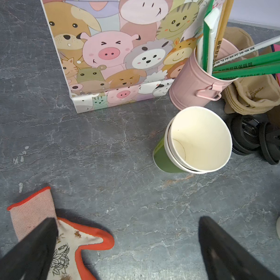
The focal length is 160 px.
**Question:** What left-right and up-down translation of the end effector aligns it with the orange-and-white glove at (89, 240), leaving depth alone? Answer in inches.
**Answer:** Correction is 2.2 inches left and 6.4 inches down.

**Question:** How much reach is still needed along the approach axis to get level with the orange-and-white glove at (89, 240)? Answer in inches.
**Answer:** The orange-and-white glove at (89, 240) is 3.7 inches ahead.

